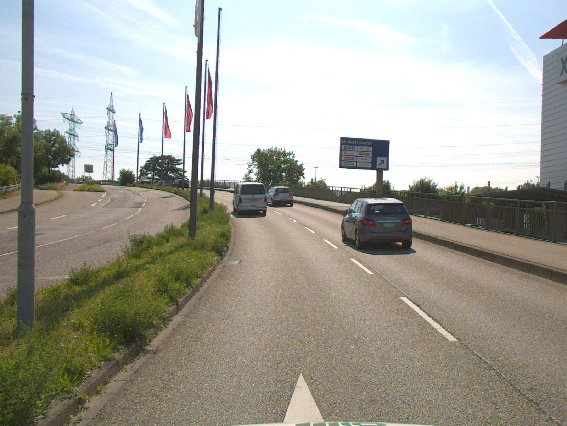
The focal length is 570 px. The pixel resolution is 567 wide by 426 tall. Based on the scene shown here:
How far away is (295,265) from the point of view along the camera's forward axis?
14106 mm

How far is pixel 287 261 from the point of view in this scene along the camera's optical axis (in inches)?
591

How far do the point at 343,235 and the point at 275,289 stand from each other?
13.2 meters

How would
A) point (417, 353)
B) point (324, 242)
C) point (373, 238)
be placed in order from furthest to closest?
point (324, 242)
point (373, 238)
point (417, 353)

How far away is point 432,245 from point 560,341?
12363 millimetres

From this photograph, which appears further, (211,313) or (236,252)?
(236,252)

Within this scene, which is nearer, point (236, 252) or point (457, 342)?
point (457, 342)

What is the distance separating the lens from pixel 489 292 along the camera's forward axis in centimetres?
987

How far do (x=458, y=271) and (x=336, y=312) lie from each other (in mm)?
5537

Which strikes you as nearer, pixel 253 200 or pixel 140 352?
pixel 140 352

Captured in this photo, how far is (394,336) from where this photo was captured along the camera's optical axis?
22.2 feet

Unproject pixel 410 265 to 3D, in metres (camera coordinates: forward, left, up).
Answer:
(14.05, -3.13, -1.23)

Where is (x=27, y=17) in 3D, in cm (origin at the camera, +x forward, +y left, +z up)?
(577, 252, 184)

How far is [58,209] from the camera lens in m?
38.1

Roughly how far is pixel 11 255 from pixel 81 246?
2.37 metres

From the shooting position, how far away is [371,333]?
6.84 m

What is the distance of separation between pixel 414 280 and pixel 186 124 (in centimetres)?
5512

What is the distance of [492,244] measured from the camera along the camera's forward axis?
54.6ft

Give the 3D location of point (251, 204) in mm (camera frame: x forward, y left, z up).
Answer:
(35140, 1925, 490)

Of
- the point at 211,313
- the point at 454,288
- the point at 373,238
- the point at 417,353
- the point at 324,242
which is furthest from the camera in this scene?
the point at 324,242

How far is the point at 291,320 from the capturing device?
7.68 m

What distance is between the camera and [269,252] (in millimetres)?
17089

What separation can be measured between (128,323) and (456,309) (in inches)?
191
